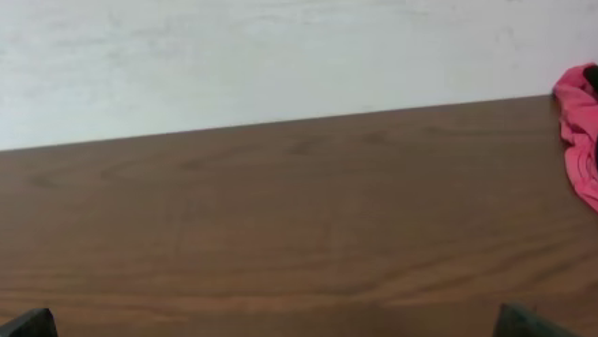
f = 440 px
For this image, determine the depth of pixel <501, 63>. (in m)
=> Pixel <501, 63> lies at roughly 0.579 meters from the camera.
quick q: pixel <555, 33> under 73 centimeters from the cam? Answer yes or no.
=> yes
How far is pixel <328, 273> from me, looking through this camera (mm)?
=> Looking through the camera, pixel <328, 273> is about 349 millimeters away.
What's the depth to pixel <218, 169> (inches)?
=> In camera coordinates, pixel <218, 169> has a depth of 20.0 inches.
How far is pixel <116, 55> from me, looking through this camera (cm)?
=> In this image, the depth of pixel <116, 55> is roughly 56.2 centimeters.
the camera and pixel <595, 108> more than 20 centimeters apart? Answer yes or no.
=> yes
